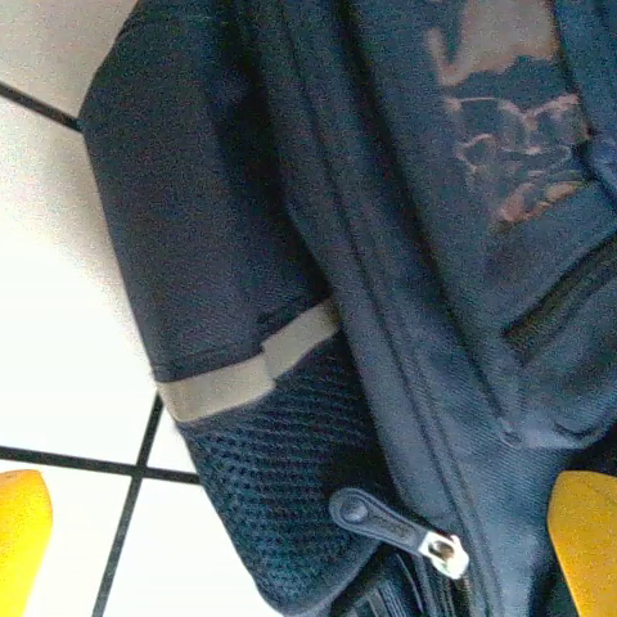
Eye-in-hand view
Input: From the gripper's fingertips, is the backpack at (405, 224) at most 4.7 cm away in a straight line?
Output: no
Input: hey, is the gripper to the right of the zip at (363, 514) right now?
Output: no
